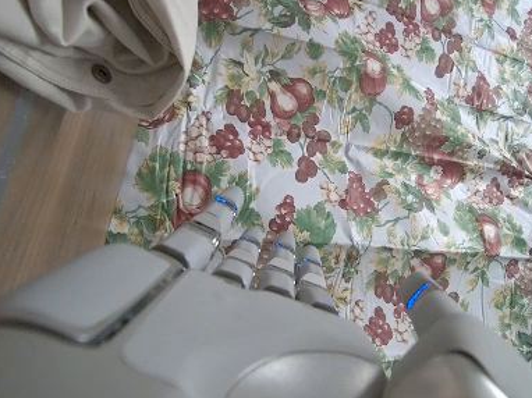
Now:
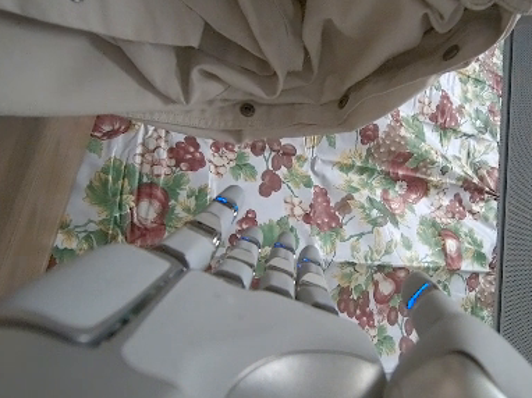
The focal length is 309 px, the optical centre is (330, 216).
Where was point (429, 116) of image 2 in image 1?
[465, 98]
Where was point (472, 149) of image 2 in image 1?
[510, 132]
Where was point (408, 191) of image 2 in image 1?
[444, 176]
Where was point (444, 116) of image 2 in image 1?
[481, 98]
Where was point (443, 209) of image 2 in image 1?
[480, 194]
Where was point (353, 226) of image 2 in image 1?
[388, 211]
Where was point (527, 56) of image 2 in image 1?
out of view
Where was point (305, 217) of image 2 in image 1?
[341, 203]
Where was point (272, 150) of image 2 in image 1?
[307, 137]
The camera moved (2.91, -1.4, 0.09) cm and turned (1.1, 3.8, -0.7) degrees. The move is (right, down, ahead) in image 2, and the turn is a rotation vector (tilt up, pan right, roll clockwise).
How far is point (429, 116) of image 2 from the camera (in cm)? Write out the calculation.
Match in image 1: (465, 98)
Lens distortion: small, but non-square pixels can throw off triangulation
Depth by eye ~ 73.2 cm
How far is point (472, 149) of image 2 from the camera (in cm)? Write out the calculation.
Match in image 1: (510, 132)
Lens distortion: small, but non-square pixels can throw off triangulation
Depth by eye ~ 77.6 cm
